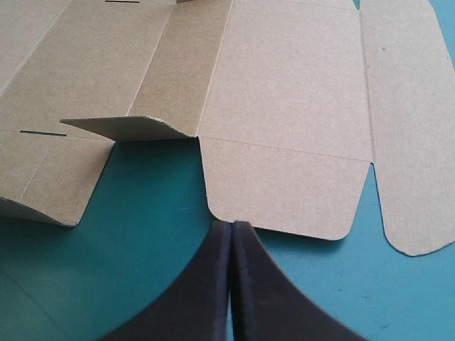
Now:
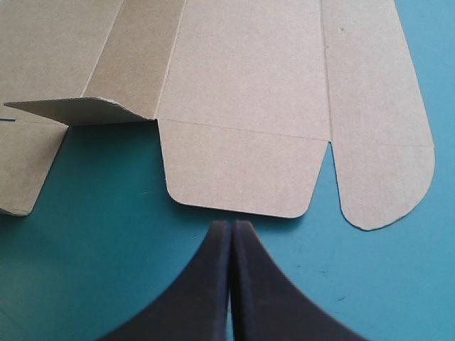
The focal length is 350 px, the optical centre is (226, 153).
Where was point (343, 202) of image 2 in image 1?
[387, 225]
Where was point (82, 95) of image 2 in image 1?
[128, 112]
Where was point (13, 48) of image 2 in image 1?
[66, 67]
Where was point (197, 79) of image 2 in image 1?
[238, 98]
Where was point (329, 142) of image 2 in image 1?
[371, 163]
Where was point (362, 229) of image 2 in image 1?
[407, 255]
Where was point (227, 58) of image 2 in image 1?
[267, 78]
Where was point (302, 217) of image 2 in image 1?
[344, 240]
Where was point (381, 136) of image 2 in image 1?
[426, 158]
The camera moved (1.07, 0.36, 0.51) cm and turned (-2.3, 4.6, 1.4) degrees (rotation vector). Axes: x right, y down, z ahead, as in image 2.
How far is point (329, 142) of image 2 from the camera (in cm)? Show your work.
Same point in image 1: (371, 163)
Lens distortion: small
Without the rotation = (371, 163) rotated by (2.3, -4.6, -1.4) degrees = (339, 146)
Shift in x = 339 - 329 = 10 px
Pixels from centre = 339 - 226 = 113 px
Depth = (focal length * move right - pixels from centre * move ahead) / shift = (350 * 1.07 - 113 * 0.51) / 10 = (374.5 - 57.63) / 10 = 316.87 / 10 = 31.7 cm
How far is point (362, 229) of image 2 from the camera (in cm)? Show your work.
Same point in image 1: (407, 255)
Lens distortion: small
Without the rotation = (407, 255) rotated by (2.3, -4.6, -1.4) degrees = (373, 233)
Shift in x = 373 - 362 = 11 px
Pixels from centre = 373 - 226 = 147 px
Depth = (focal length * move right - pixels from centre * move ahead) / shift = (350 * 1.07 - 147 * 0.51) / 11 = (374.5 - 74.97) / 11 = 299.53 / 11 = 27.2 cm
